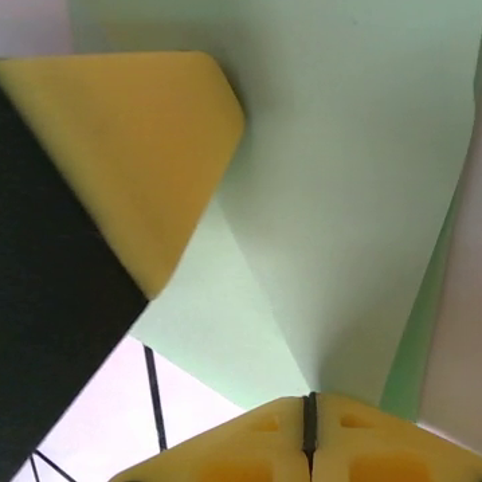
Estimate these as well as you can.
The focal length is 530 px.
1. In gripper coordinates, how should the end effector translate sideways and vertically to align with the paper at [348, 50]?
right: 0.5 cm and up: 6.1 cm
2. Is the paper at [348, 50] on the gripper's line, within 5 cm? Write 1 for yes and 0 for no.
0
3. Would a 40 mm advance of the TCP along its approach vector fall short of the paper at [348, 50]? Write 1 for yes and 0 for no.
0
